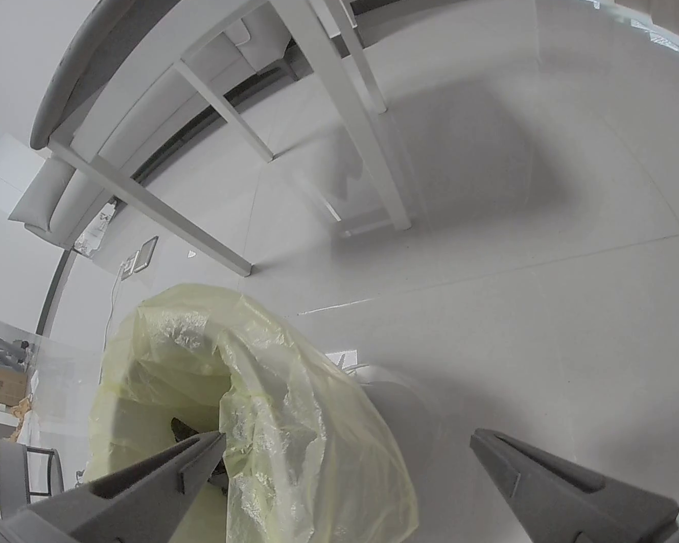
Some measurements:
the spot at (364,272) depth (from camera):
412 mm
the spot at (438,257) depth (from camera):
366 mm
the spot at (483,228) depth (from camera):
354 mm
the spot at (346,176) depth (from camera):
539 mm
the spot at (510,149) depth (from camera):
392 mm
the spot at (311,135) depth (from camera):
687 mm
